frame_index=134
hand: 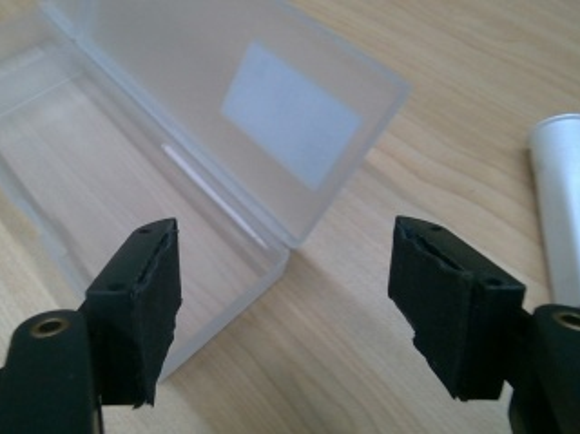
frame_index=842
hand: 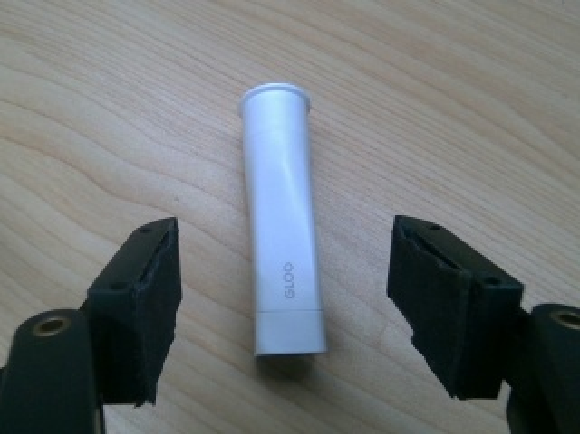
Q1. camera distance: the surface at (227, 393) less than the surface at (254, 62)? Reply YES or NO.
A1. YES

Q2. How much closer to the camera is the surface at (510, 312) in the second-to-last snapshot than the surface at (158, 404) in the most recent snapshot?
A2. 0.045 m

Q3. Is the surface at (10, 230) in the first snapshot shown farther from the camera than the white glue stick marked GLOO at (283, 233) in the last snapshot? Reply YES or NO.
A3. YES

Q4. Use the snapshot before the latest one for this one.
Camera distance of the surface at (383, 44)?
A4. roughly 0.244 m

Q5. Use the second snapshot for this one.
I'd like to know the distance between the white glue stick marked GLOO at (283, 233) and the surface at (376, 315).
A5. roughly 0.045 m

